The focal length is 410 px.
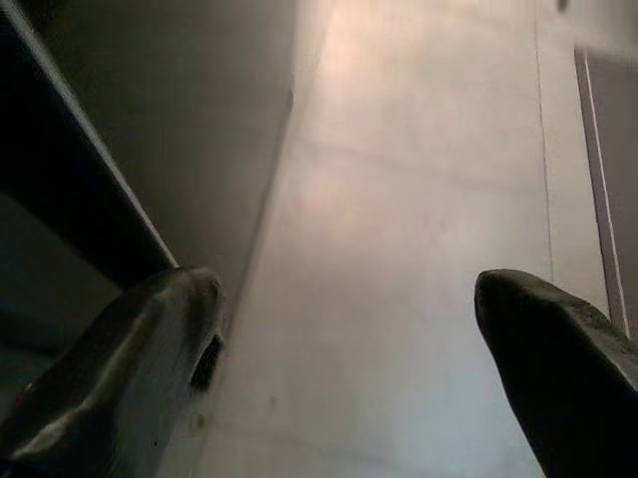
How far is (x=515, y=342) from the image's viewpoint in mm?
84

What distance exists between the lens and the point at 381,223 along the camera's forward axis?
2.760 ft

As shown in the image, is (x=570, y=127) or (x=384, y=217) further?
(x=570, y=127)

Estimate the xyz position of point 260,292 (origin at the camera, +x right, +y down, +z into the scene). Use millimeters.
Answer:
(-108, 107, 757)

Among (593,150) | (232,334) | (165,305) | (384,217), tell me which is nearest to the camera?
(165,305)

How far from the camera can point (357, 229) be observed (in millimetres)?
830

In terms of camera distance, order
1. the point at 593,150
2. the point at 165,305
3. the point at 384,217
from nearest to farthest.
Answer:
the point at 165,305 → the point at 384,217 → the point at 593,150

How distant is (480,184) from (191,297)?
0.916m

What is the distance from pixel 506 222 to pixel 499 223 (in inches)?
0.67

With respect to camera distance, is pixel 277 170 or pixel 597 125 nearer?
pixel 277 170

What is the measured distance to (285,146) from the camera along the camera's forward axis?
89.8 cm

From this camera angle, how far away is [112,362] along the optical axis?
0.200 ft

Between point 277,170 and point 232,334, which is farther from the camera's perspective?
point 277,170

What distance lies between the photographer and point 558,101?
104.3 cm

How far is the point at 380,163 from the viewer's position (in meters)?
0.906

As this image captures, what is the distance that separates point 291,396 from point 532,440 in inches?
25.59

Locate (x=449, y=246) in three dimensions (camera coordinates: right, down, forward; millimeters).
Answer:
(271, 23, 831)

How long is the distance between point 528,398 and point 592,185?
105.6cm

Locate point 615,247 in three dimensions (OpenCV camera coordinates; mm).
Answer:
(648, 27, 870)

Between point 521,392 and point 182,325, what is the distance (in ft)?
0.231

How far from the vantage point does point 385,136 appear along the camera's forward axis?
94.1 cm

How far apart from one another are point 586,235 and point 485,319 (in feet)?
3.117

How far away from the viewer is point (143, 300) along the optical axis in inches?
2.93
